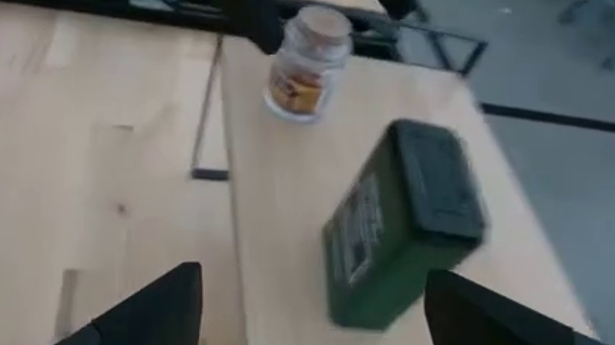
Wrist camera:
From the viewpoint of this photo, the spot at pixel (267, 49) is 17 centimeters away.
From the viewpoint of this photo, the spot at pixel (534, 146) is 204 centimeters away.
From the viewpoint of this photo, the spot at pixel (589, 249) is 174 centimeters away.
From the viewpoint of this photo, the spot at pixel (562, 103) is 234 centimeters away.
From the viewpoint of this photo, the spot at pixel (332, 266) is 23 centimeters away.
From the viewpoint of this photo, the spot at pixel (541, 339) is 7 centimeters away.
In this image, the depth of the spot at pixel (177, 270) is roughly 10 centimeters.
Between the spot at pixel (332, 266) and the spot at pixel (562, 103), the distance is 244 centimeters.
